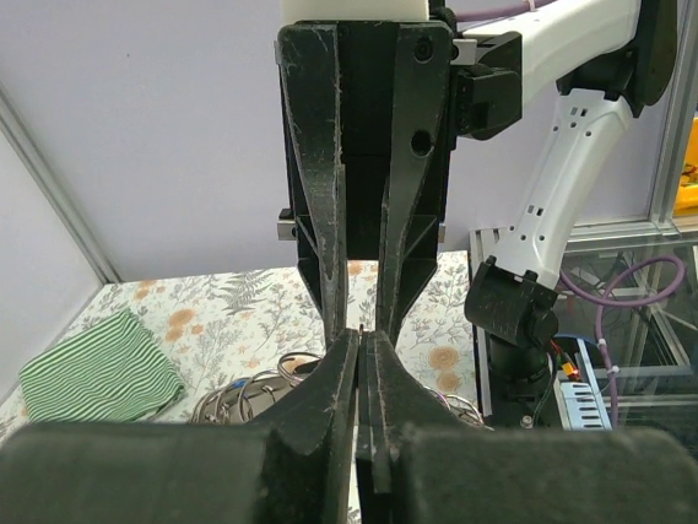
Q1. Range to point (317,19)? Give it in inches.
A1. 6.9 in.

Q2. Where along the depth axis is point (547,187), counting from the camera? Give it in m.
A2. 0.468 m.

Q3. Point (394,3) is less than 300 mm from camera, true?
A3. Yes.

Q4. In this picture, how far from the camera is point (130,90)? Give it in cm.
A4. 76.9 cm.

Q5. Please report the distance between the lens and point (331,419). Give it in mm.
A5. 79 mm.

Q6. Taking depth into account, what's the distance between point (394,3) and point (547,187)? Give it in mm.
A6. 349 mm.

